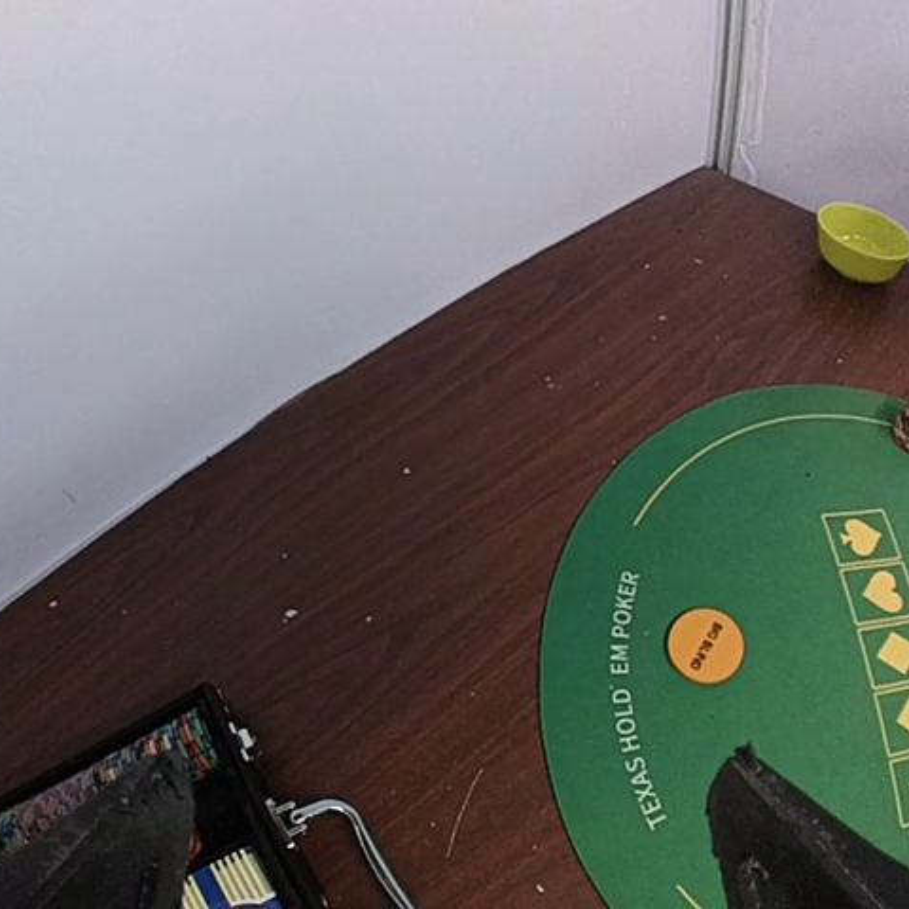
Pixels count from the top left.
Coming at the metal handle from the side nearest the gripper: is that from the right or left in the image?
right
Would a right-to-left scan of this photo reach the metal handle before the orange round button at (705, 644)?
no
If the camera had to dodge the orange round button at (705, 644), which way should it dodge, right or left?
left
